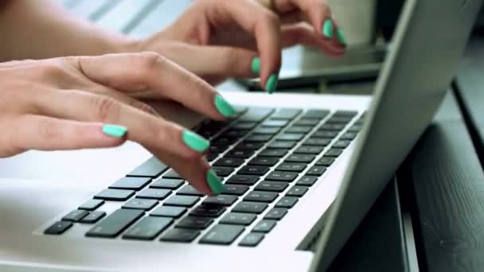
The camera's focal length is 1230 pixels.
For this image, determine the depth of the laptop keyboard. I need it in centimetres. Return JSON.
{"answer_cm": 76.3}
